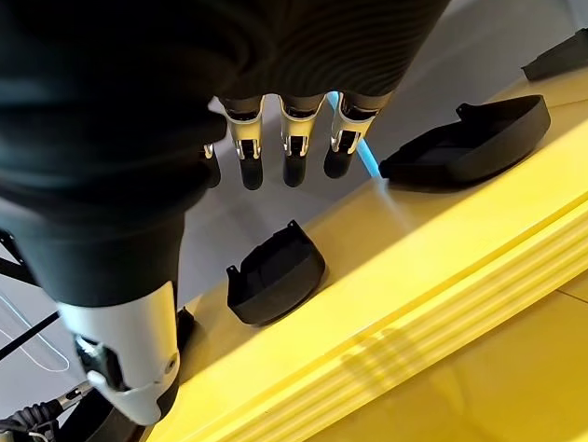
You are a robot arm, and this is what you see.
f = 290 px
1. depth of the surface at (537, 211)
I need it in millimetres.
About 223 millimetres
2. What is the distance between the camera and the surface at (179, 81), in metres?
About 0.053 metres
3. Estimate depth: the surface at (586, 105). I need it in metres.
About 0.337 metres
